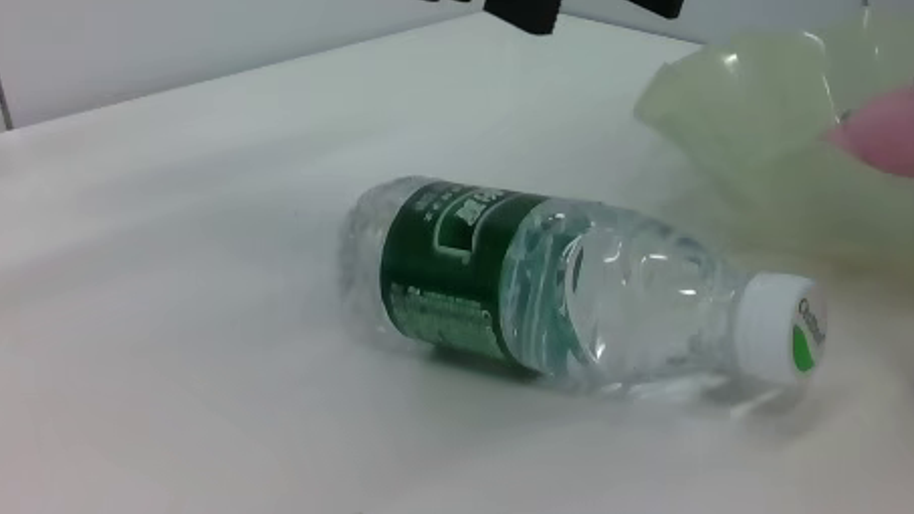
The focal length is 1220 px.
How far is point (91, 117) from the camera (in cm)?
83.3
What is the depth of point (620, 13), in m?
0.904
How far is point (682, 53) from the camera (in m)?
0.811
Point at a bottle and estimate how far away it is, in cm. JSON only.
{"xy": [584, 293], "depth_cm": 38.9}
